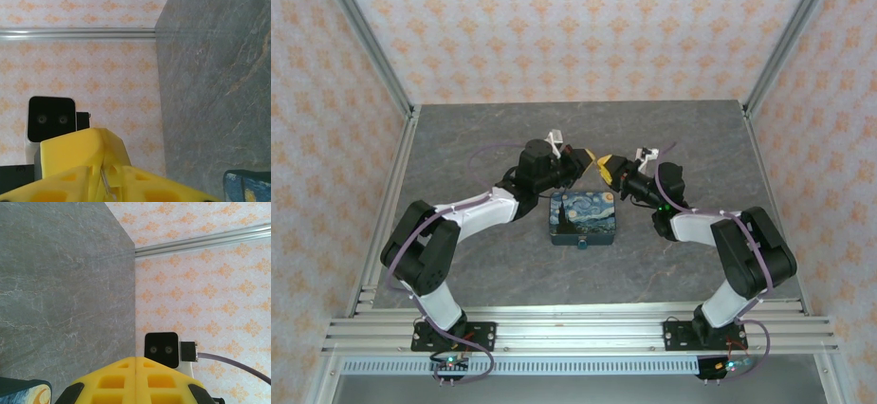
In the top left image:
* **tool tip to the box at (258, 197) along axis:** 4.6 centimetres
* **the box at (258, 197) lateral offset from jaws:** right: 11.4 centimetres
